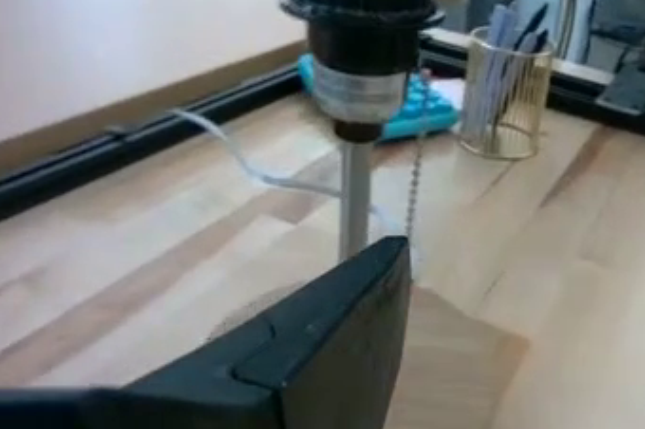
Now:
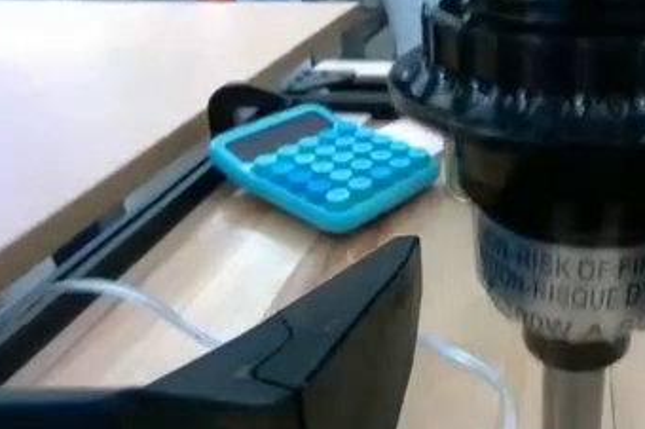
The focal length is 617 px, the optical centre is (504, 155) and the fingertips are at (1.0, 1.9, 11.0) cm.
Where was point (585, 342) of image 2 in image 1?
[360, 121]
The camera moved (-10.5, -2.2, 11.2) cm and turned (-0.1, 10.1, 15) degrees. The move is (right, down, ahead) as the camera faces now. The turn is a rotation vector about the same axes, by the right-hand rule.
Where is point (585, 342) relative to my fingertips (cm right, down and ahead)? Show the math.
In image 1: (360, 121)
Lens distortion: small
With the camera's turn undone = (360, 121) rotated by (0.1, -10.1, -15) degrees = (236, 173)
Shift in x = 236 - 585 = -349 px
Pixels from centre = 236 - 504 = -268 px
Depth = (focal length * move right - pixels from centre * move ahead) / shift = (617 * (-10.5) - (-268) * 11.2) / (-349) = (-6478.5 - (-3001.6)) / (-349) = -3476.9 / (-349) = 10.0 cm
Right of the camera = (x - centre x) * depth / focal length = (585 - 504) * 10.0 / 617 = 1.3 cm
Down from the camera = (y - centre y) * depth / focal length = (342 - 155) * 10.0 / 617 = 3.0 cm
Offset = (right, down, depth) - fingertips = (1.3, 3.0, 10.0) - (1.0, 1.9, 11.0) = (0.3, 1.1, -1.0) cm
If I closed now, would that point be between the fingertips? yes
